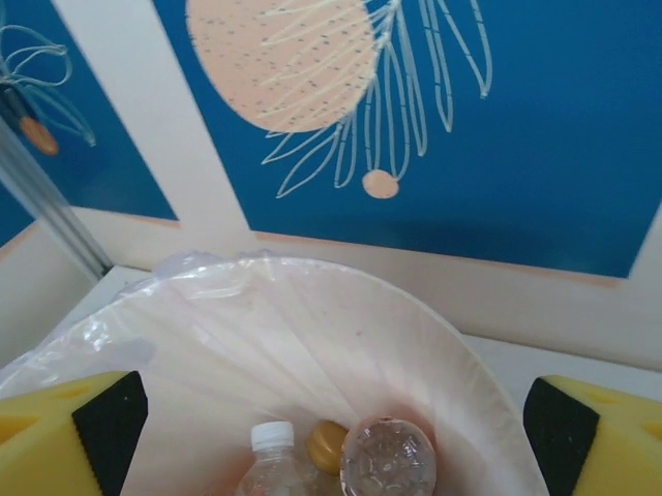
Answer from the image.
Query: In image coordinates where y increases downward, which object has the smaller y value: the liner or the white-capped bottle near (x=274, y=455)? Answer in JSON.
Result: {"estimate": "the liner"}
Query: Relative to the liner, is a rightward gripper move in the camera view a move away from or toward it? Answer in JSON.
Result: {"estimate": "away from"}
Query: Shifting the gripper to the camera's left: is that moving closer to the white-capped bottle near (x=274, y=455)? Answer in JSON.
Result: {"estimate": "yes"}
